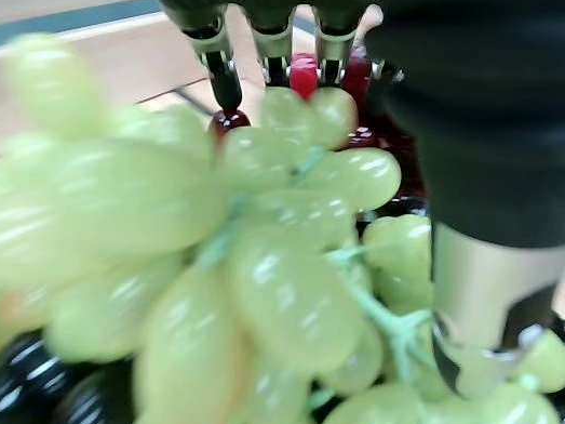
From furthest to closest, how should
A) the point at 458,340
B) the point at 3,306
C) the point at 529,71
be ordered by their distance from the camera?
the point at 3,306
the point at 458,340
the point at 529,71

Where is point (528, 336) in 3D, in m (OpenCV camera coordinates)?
(0.050, 0.026, 0.065)

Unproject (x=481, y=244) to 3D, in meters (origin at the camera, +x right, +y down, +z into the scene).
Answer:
(0.036, 0.006, 0.058)

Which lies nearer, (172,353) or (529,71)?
(529,71)

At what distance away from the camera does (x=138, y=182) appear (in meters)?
0.081

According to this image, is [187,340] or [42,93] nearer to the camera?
[187,340]

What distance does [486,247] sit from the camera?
58 millimetres

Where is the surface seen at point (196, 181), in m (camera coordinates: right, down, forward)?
(-0.021, -0.008, 0.088)

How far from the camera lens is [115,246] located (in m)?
0.083

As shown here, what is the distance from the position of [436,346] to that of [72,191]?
90 millimetres

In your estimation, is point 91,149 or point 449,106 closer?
point 449,106

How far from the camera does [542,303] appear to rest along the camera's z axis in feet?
0.200

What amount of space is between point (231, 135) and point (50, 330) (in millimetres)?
79

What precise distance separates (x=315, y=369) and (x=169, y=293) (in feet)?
0.127

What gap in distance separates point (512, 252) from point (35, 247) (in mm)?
99

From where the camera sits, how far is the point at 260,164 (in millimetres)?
115

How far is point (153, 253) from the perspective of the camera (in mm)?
86

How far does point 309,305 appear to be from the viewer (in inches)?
3.04

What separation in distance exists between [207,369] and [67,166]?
5.5cm

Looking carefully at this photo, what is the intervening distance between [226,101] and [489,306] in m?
0.138

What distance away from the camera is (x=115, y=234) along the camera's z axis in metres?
0.081

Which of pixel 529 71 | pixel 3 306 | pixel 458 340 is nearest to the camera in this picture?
pixel 529 71

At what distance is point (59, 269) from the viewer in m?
0.085
